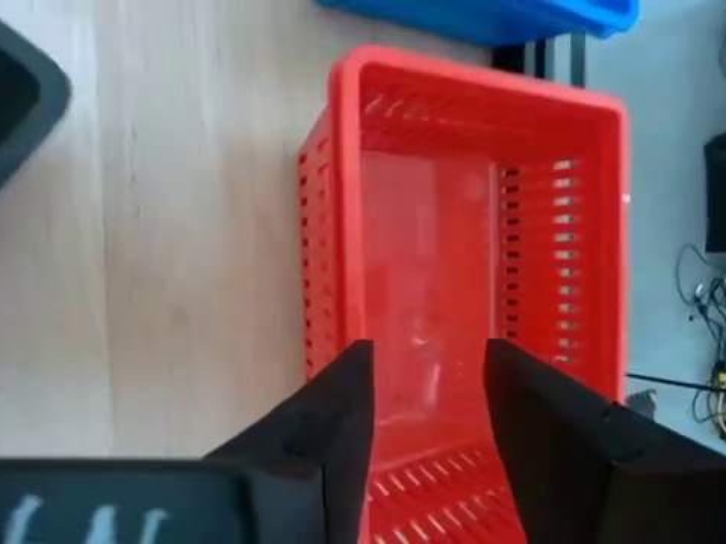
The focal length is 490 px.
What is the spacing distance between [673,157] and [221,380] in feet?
6.842

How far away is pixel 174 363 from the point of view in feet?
0.531

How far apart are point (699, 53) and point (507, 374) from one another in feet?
7.724

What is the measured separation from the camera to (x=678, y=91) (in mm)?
1794

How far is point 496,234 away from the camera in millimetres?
219

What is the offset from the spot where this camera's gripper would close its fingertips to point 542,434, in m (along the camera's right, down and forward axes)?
(0.013, 0.006, -0.034)

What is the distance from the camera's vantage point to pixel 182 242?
16.2 centimetres

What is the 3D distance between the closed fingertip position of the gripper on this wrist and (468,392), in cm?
11.8

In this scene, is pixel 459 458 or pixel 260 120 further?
pixel 459 458

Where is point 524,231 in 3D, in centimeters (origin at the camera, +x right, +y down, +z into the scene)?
(7.0, -1.7, 20.9)

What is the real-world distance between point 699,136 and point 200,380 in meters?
2.279

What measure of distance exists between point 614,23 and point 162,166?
0.158 metres

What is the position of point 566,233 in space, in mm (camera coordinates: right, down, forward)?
(81, -15, 192)

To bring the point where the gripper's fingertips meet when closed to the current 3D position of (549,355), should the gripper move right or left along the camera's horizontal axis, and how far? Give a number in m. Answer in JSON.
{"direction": "right", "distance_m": 0.063}

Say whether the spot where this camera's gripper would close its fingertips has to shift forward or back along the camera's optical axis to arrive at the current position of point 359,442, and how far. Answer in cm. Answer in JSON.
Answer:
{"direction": "back", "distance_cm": 2.9}

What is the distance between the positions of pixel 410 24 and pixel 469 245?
3.67 inches

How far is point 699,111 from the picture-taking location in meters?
1.873

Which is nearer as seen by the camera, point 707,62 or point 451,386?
point 451,386

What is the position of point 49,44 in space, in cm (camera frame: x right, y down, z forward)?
(-8.9, -6.5, 14.2)

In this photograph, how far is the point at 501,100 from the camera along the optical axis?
145mm

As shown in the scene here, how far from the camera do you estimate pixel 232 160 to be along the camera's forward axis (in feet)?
0.553

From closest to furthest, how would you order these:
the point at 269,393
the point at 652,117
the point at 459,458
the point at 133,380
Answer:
1. the point at 133,380
2. the point at 269,393
3. the point at 459,458
4. the point at 652,117

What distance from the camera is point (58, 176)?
0.144m

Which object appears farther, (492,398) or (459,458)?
(459,458)

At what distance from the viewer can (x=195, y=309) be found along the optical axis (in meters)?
0.165

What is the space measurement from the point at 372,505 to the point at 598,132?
16.0cm

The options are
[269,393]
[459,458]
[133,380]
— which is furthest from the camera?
[459,458]
